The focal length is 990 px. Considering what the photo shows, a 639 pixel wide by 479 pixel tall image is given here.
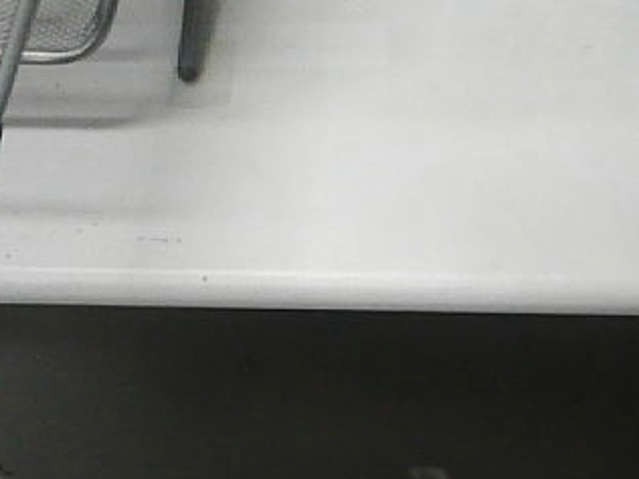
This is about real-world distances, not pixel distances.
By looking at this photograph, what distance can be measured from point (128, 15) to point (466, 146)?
0.625 feet

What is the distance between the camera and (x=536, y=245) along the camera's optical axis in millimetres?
430

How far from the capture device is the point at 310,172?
46.3cm

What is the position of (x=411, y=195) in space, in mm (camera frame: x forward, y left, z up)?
(450, -42, 20)

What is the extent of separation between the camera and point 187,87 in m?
0.496

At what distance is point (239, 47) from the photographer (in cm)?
50.7

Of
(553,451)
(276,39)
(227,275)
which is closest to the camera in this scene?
(227,275)

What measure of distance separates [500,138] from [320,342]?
74.9cm

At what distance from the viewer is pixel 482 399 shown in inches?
45.71

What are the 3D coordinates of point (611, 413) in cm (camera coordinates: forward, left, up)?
(113.3, -34.0, -20.2)

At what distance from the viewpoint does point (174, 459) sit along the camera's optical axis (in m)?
1.176

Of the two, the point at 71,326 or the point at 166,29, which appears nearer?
the point at 166,29

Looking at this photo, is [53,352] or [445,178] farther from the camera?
[53,352]

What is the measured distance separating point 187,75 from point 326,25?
0.075 meters

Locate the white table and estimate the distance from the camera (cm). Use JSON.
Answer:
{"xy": [595, 67], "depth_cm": 47.6}

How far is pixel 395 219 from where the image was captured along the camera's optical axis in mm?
445

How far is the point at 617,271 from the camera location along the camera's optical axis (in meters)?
0.419

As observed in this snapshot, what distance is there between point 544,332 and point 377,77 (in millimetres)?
780
